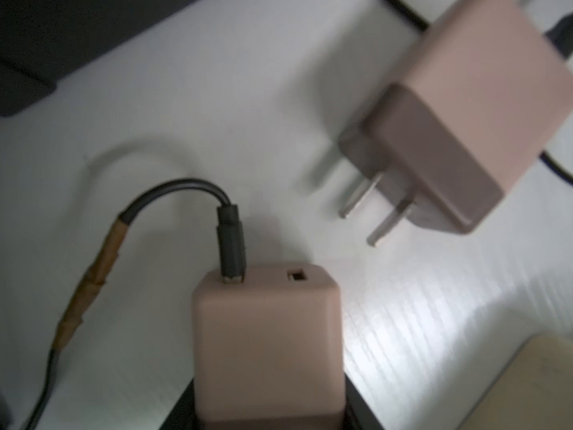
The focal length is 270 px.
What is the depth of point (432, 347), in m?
0.096
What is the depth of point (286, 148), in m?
0.083
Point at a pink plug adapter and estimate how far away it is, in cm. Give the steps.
Location: (480, 96)
Opposite edges: (390, 78), (514, 183)
Span in pixels = √((514 − 390)² + (183 − 78)²) = 162 px
Real span ≈ 3.9 cm
Distance from the camera = focal length × real span ÷ span in pixels = 270 × 3.9 ÷ 162 = 6.5 cm
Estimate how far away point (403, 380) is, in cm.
9.7
